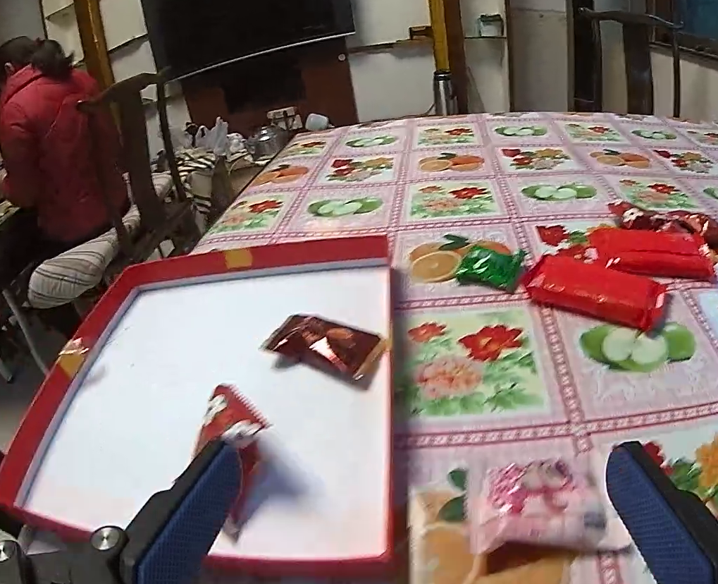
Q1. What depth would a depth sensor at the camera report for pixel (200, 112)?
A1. About 2.50m

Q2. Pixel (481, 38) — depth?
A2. About 2.03m

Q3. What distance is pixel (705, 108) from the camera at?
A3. About 1.28m

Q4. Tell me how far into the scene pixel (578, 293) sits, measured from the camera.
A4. About 0.27m

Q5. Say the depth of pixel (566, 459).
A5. About 0.19m

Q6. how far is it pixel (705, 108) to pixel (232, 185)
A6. About 2.38m

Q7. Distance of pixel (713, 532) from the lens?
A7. About 0.05m

